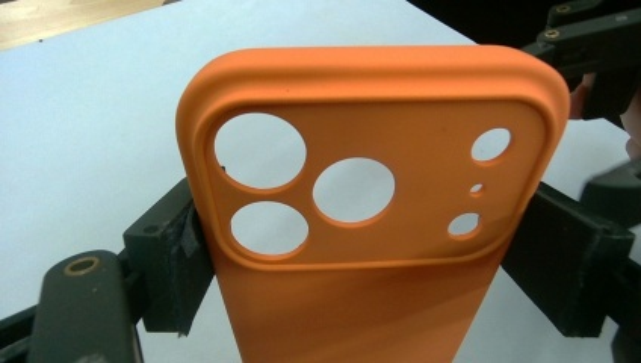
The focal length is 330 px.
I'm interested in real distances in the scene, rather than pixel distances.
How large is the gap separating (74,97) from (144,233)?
0.26 metres

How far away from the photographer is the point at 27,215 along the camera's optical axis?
196 mm

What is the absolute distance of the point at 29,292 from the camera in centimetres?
17.4

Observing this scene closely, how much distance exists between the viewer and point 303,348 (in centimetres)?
9.4

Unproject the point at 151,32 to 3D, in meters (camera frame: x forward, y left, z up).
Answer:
(0.312, 0.160, 0.143)

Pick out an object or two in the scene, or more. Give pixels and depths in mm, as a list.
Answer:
- case [363, 188]: 259 mm

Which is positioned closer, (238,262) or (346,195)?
(238,262)

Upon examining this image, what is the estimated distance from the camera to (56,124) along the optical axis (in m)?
0.23

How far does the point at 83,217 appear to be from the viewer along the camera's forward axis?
0.663ft

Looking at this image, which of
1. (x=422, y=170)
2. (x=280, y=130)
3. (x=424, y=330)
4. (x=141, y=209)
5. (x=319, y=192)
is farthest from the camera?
(x=280, y=130)

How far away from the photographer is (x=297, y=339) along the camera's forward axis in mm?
91

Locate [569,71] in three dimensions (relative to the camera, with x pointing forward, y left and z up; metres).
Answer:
(0.137, -0.106, 0.046)

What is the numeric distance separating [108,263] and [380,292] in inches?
2.33

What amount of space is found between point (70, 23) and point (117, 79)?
0.411ft

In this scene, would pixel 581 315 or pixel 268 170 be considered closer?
pixel 581 315

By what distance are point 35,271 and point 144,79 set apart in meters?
0.17

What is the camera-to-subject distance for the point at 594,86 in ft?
0.50

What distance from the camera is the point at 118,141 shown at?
0.779 ft
